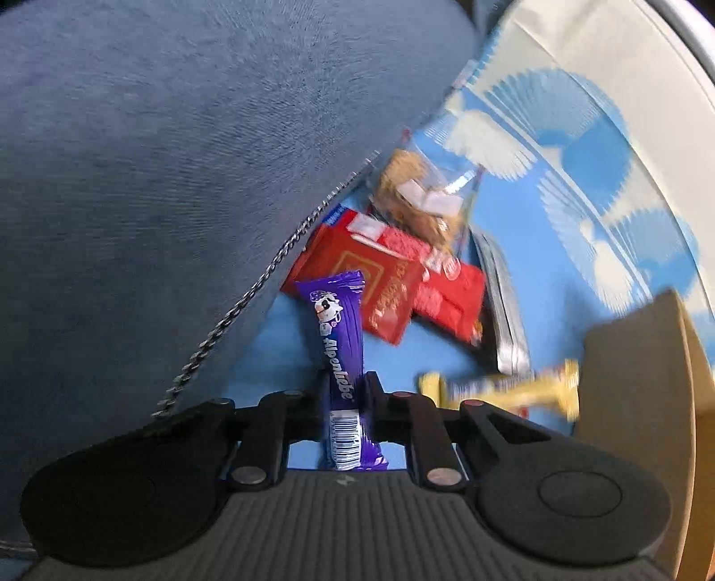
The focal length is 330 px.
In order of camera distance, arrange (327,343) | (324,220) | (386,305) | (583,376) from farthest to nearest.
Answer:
1. (583,376)
2. (324,220)
3. (386,305)
4. (327,343)

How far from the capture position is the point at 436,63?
206mm

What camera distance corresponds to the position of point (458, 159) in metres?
0.371

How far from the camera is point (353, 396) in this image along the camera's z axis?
14.2 cm

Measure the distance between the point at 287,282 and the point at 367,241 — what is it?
2.49 inches

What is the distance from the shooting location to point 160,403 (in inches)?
4.04

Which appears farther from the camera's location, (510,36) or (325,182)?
(510,36)

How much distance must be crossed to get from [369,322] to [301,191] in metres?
0.095

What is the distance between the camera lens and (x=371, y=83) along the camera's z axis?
127 millimetres

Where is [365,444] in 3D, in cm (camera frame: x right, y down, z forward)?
(0.7, 6.4, 13.6)

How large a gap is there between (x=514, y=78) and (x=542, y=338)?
375mm

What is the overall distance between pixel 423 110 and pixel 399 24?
0.150 metres

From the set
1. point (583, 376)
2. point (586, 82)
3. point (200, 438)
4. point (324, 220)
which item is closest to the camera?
point (200, 438)

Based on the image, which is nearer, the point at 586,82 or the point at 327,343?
the point at 327,343

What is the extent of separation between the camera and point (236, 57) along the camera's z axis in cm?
6.4

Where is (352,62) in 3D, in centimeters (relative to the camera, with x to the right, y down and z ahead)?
(0.1, -9.3, 10.7)

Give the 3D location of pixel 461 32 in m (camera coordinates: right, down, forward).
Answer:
(0.124, -0.294, 0.264)

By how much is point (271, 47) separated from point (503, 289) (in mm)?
245

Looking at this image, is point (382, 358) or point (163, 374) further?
point (382, 358)

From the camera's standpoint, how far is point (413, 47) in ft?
0.512

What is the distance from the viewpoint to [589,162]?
391mm

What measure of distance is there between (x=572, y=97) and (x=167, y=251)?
547 millimetres

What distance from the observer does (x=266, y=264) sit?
0.147 meters
